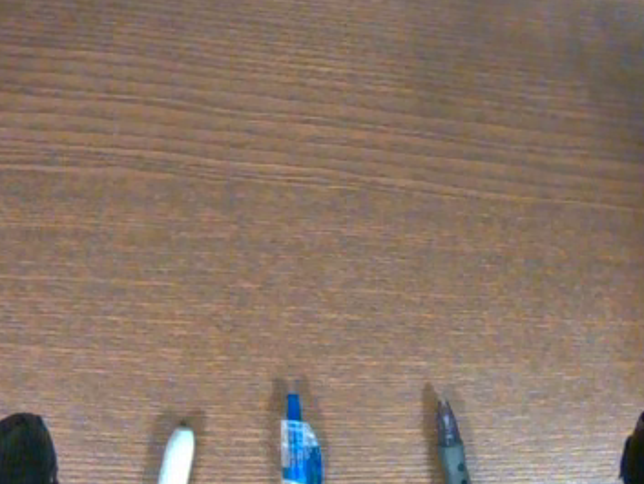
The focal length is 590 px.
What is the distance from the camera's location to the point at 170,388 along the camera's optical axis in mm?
243

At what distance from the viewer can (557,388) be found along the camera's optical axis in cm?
25.9

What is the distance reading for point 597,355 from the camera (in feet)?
0.862

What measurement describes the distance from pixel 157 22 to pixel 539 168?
0.603 feet

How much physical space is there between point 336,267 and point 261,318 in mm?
38

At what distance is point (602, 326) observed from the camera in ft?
0.868

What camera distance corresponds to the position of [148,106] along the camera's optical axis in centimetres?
25.6

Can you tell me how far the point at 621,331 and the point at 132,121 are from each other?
237 millimetres

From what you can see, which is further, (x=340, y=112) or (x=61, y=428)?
(x=340, y=112)

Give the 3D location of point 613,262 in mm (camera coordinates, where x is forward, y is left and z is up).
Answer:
(269, -136, -9)

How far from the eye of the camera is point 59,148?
0.250 metres

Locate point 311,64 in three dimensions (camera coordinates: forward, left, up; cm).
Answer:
(26.6, 0.5, 7.9)

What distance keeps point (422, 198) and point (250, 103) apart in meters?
0.086

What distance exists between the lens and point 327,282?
10.03 inches

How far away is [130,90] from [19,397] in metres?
0.133

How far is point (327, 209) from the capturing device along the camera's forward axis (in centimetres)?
25.9

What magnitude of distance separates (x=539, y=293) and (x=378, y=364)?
0.080m

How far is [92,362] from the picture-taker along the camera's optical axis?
0.242m

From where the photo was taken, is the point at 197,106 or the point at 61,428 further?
the point at 197,106

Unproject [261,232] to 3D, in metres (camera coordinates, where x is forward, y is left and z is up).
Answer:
(0.255, 0.025, 0.004)
